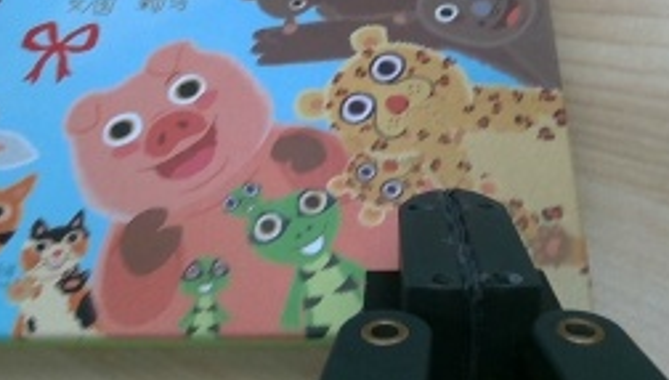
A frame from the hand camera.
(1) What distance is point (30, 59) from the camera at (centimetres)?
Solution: 16.6 centimetres
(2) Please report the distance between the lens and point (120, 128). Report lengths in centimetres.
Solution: 14.8 centimetres
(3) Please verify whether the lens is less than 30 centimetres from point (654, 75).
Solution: Yes
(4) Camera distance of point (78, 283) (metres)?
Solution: 0.130 metres
